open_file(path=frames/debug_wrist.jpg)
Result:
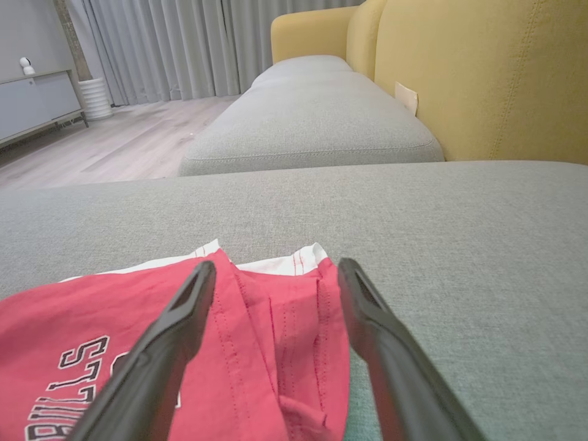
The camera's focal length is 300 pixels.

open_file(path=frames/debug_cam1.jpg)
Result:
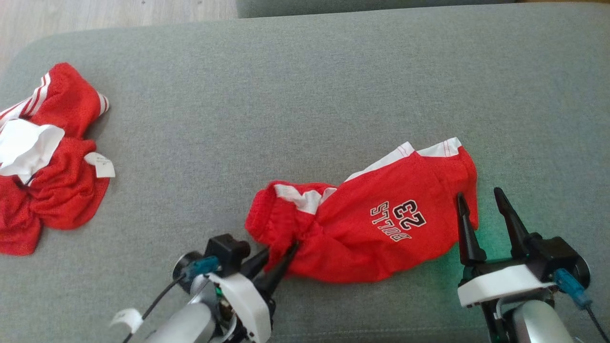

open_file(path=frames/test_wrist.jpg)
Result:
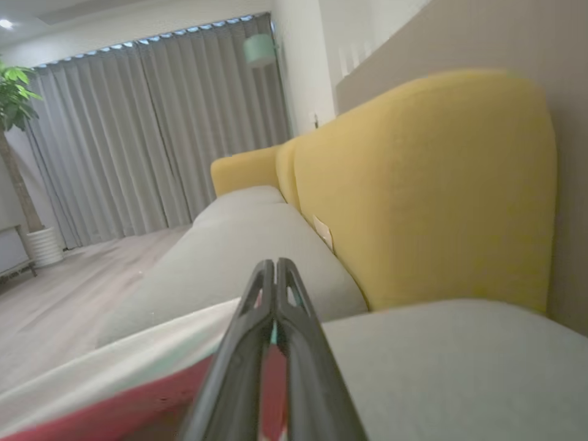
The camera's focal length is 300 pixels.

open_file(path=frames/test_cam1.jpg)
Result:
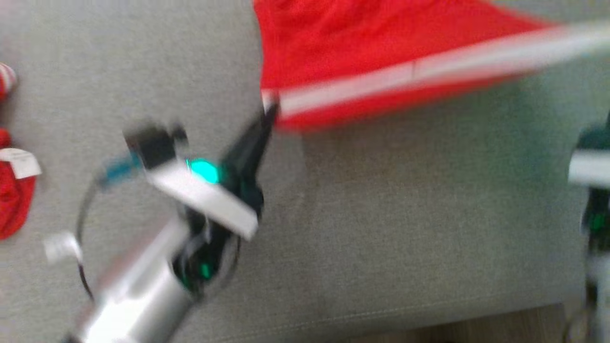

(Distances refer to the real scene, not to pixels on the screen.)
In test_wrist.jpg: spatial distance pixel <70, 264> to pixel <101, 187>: 1162 millimeters
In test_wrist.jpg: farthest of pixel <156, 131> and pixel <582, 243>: pixel <156, 131>
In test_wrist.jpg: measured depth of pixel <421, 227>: 498 millimeters
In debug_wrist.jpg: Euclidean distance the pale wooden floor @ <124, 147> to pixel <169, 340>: 2342 millimeters
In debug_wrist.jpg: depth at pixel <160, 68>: 3565 millimeters
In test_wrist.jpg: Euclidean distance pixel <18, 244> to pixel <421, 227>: 3289 millimeters
